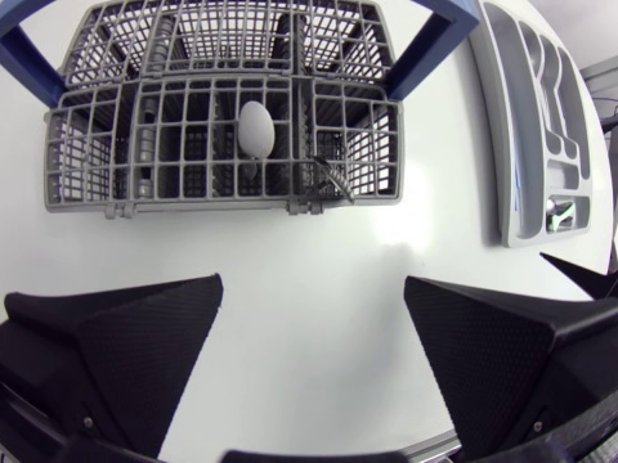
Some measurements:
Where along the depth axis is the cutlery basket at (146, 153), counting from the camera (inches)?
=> It's 5 inches away.
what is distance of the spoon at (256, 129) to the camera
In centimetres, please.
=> It's roughly 12 centimetres from the lens.
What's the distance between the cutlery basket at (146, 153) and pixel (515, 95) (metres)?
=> The distance is about 0.46 metres.
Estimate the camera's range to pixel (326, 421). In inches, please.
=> Roughly 11 inches from the viewpoint.
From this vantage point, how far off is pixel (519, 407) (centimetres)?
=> That's 4 centimetres.
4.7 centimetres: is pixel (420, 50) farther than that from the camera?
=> Yes.
